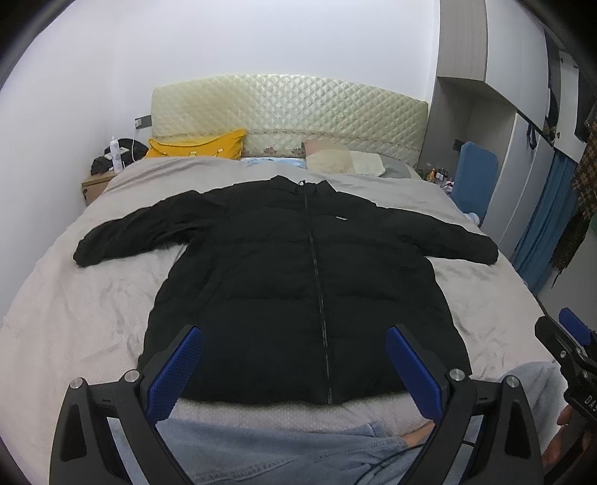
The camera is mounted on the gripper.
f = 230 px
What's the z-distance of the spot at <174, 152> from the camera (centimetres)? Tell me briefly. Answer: The depth of the spot at <174, 152> is 104.5 centimetres.
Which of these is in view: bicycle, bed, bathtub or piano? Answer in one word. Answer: Bed
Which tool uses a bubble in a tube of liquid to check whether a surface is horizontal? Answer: A spirit level
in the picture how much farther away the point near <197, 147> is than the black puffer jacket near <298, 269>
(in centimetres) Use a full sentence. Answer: Behind the black puffer jacket near <298, 269>, at a greater camera distance, sits the point near <197, 147>, by 63.6 centimetres.
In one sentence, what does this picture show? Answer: A dark zip-up garment is spread out flat on a bed in a bedroom, with two blue-padded gripper jaws in the foreground.
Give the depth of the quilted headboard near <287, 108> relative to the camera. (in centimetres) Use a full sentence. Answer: The camera depth at the quilted headboard near <287, 108> is 110.6 centimetres.
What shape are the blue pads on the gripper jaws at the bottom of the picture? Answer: Flat and roughly rectangular
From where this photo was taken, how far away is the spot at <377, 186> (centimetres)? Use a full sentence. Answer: In camera coordinates, the spot at <377, 186> has a depth of 90.5 centimetres.
